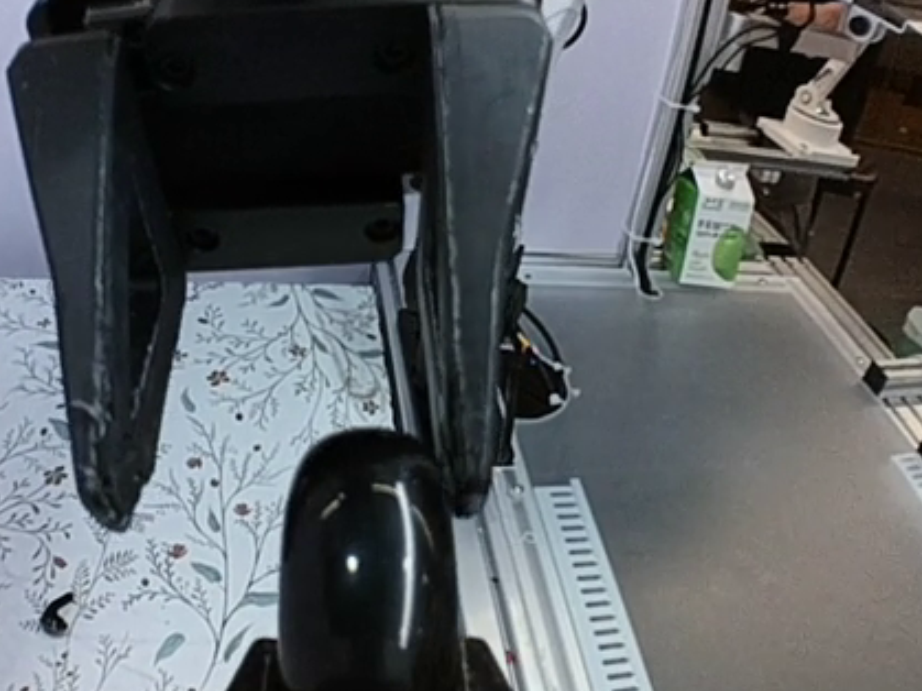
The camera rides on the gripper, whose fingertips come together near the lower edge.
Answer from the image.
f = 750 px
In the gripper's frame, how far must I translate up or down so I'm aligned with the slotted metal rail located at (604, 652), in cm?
30 cm down
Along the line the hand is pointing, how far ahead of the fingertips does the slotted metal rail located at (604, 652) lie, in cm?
Approx. 22 cm
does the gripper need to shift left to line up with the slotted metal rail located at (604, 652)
No
